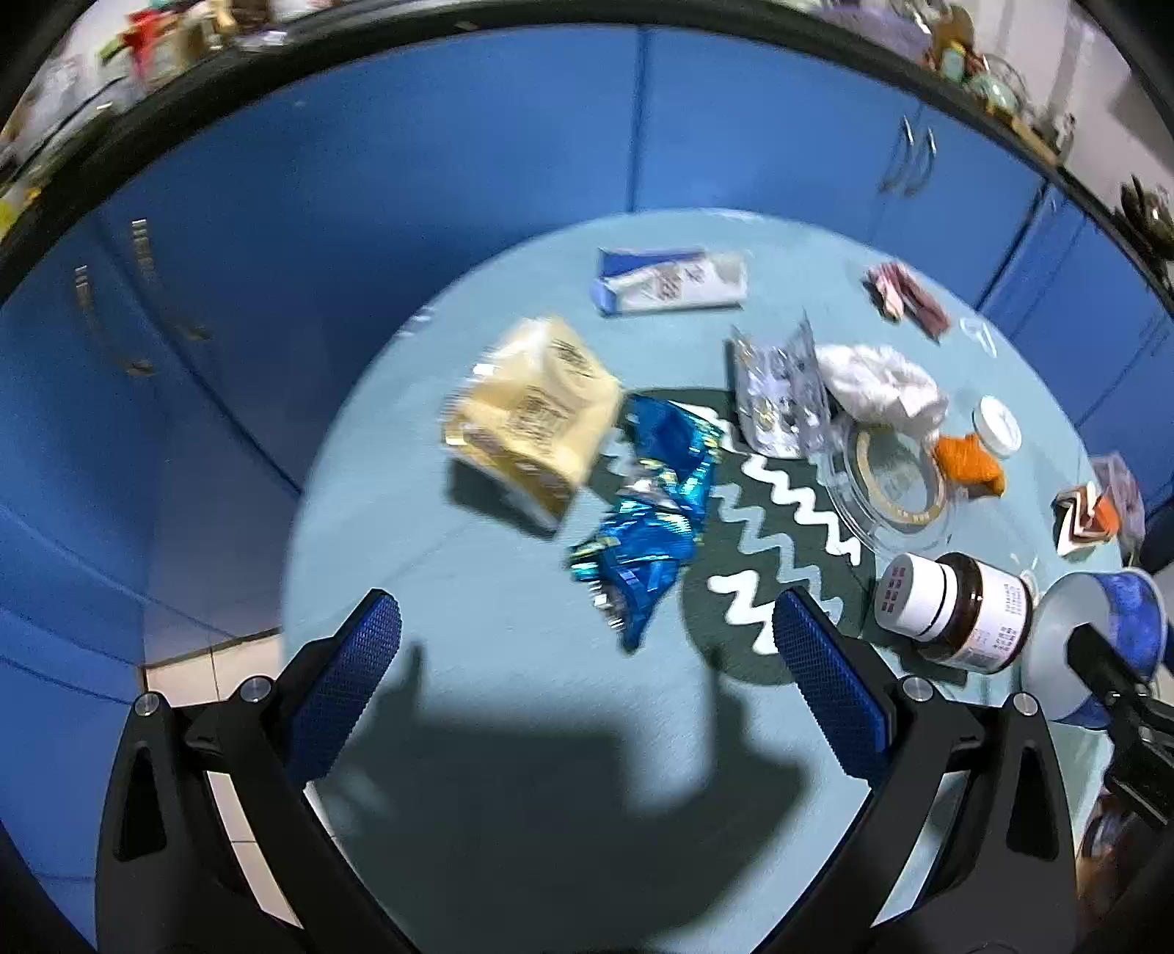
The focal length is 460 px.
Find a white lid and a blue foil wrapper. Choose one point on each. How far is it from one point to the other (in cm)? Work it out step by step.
White lid: at (915, 601), depth ≈ 12.3 cm
Blue foil wrapper: at (650, 534), depth ≈ 14.8 cm
Gap across the image ≈ 9.7 cm
Depth gap = 14.8 - 12.3 = 2.5 cm
Straight-line distance = √(gap across the image² + depth gap²) = √(9.7² + 2.5²) = 10.0 cm
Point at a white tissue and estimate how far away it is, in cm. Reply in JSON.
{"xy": [878, 385], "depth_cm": 17.3}
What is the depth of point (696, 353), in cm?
22.4
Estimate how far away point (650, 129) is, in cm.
26.0
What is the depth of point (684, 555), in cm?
15.0
